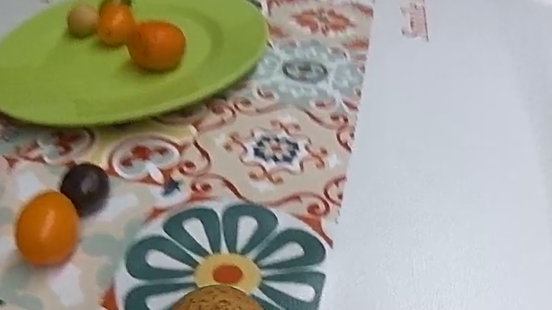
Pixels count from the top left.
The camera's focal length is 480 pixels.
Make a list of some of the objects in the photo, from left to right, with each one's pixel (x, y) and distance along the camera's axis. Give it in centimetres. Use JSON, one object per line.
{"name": "orange fruit", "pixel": [46, 230], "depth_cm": 20.7}
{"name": "dark purple fruit", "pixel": [87, 185], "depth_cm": 23.3}
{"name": "orange fruit", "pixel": [153, 45], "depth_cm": 30.5}

